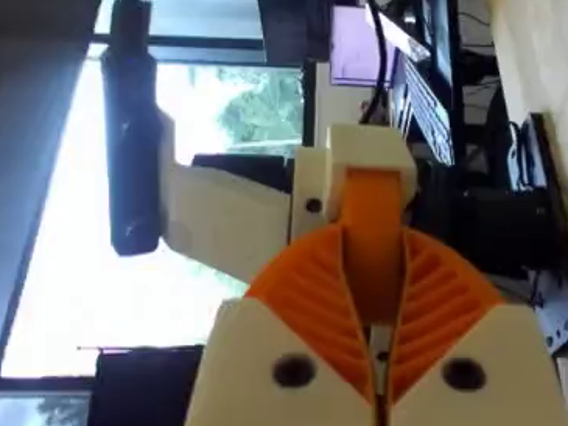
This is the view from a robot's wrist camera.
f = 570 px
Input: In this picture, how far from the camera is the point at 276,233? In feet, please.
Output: 1.0 ft
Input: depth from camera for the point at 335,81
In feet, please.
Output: 5.7 ft
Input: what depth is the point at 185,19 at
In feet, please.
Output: 10.1 ft
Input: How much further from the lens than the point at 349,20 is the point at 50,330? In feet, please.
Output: 2.2 ft
